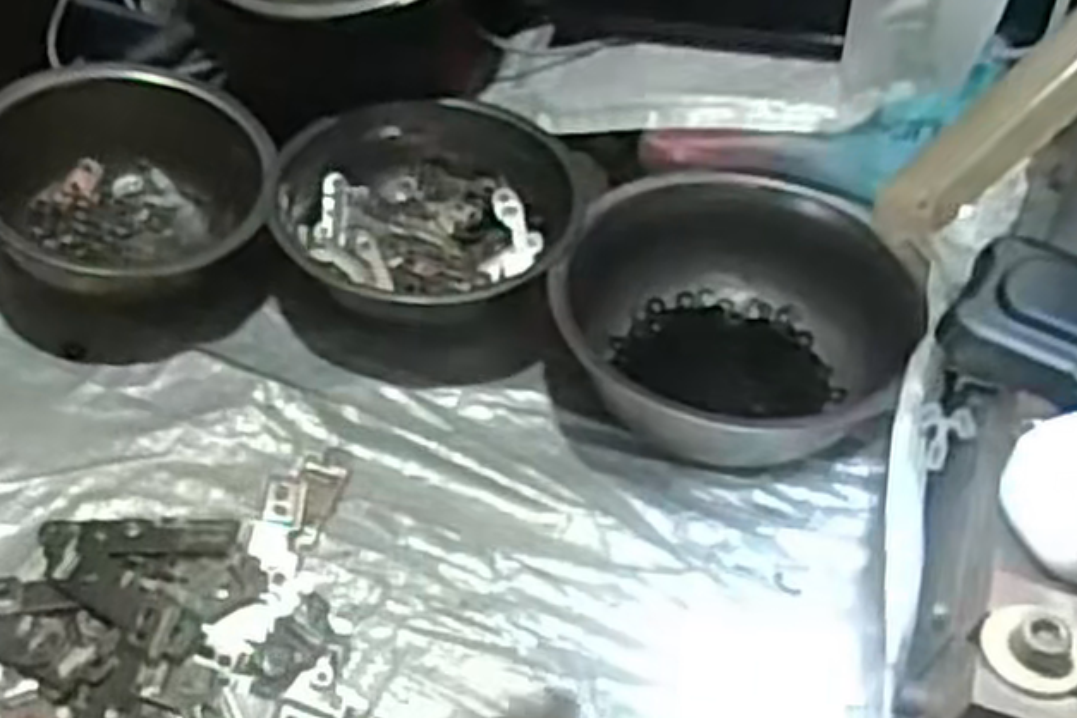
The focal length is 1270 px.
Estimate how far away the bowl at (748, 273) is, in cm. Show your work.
Edges: (552, 318), (928, 318)
True size ~ 17.4 cm
Apparent size = 928 - 552 = 376 px
Depth = focal length * true size / apparent size = 1270 * 17.4 / 376 = 58.8 cm
